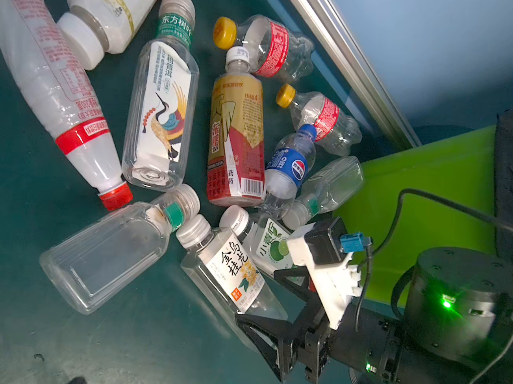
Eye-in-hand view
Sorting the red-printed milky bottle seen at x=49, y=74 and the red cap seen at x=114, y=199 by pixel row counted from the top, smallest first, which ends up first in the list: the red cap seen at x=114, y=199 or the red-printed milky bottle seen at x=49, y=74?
the red-printed milky bottle
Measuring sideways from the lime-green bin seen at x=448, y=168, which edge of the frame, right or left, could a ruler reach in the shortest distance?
right
